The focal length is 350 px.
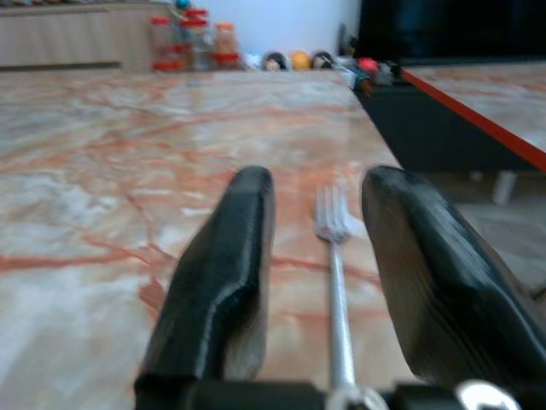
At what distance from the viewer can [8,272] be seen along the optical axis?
21.8 cm

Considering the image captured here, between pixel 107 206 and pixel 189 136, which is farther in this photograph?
pixel 189 136

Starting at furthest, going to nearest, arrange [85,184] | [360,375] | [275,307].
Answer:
[85,184] > [275,307] > [360,375]

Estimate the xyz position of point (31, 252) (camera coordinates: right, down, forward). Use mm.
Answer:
(-167, 38, 235)

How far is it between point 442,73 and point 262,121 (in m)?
0.536

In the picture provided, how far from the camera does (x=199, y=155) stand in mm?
381

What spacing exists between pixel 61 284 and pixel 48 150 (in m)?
0.272

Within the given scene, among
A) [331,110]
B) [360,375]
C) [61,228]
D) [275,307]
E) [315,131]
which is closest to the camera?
[360,375]

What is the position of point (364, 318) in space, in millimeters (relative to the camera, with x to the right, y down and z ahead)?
(49, 62, 176)

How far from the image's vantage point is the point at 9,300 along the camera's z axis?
19.6 cm

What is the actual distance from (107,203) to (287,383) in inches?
10.93

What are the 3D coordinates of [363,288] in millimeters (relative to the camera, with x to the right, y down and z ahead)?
(53, 52, 195)

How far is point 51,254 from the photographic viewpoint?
23.2 cm

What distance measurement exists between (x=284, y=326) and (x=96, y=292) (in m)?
0.113

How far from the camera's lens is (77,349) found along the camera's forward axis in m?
0.166

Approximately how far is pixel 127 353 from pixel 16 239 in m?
0.153

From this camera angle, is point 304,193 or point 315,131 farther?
point 315,131

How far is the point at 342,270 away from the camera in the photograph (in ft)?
0.683

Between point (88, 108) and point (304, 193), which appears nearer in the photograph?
point (304, 193)

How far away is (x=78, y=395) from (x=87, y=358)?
19 mm

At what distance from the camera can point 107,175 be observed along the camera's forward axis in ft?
1.118

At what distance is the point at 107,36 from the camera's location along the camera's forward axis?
116.2cm

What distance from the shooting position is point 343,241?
0.233 meters
